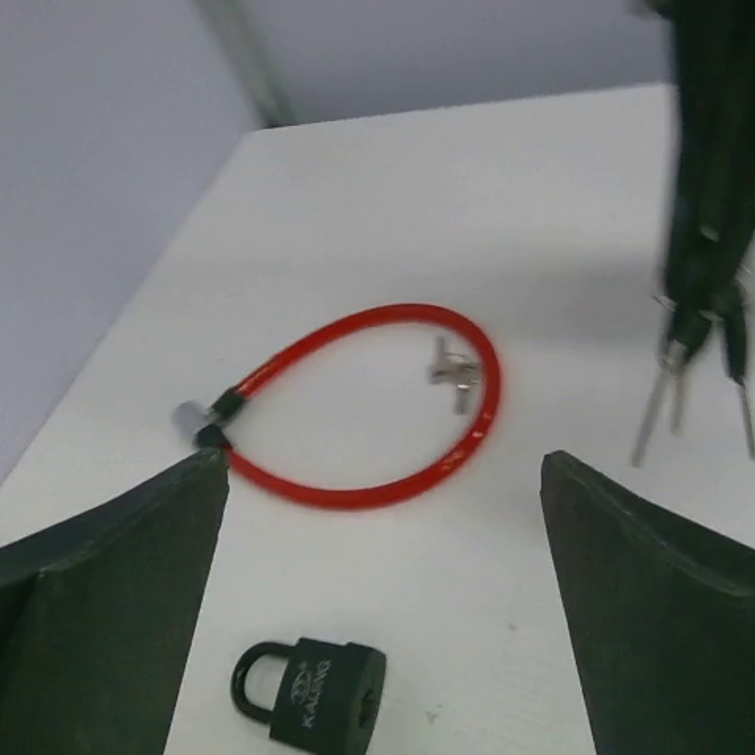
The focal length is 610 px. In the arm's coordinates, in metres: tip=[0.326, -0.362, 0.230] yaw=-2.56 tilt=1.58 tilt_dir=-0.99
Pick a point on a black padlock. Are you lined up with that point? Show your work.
Black padlock: at (327, 699)
Going straight down, the gripper lands at: (528, 680)
Gap right in the picture ~ -0.096 m
Gap up in the picture ~ -0.006 m
Picture right, in the arm's axes = (cos(yaw), sin(yaw)) = (cos(-2.56), sin(-2.56)) = (-0.836, -0.549)
Picture up, in the arm's axes = (-sin(yaw), cos(yaw)) = (0.549, -0.836)
Move = gap right * picture right + gap up * picture up = -0.096 * (-0.836, -0.549) + (-0.006) * (0.549, -0.836) = (0.077, 0.058) m
New position = tip + move = (0.326, -0.362) + (0.077, 0.058) = (0.403, -0.304) m
Length of the move = sqrt(0.077**2 + 0.058**2) = 0.096 m
Lined up (within 0.02 m)? 0.096 >= 0.02, so no
